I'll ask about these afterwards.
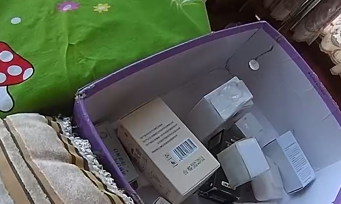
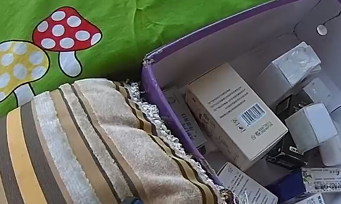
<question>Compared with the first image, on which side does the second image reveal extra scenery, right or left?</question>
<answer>Left</answer>
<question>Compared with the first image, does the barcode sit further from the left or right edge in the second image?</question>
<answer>Left</answer>
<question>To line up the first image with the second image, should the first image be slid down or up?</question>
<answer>Up</answer>
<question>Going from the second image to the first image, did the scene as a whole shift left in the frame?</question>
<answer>Yes</answer>
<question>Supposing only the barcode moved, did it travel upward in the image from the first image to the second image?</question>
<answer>Yes</answer>
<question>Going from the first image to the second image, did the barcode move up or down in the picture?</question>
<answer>Up</answer>
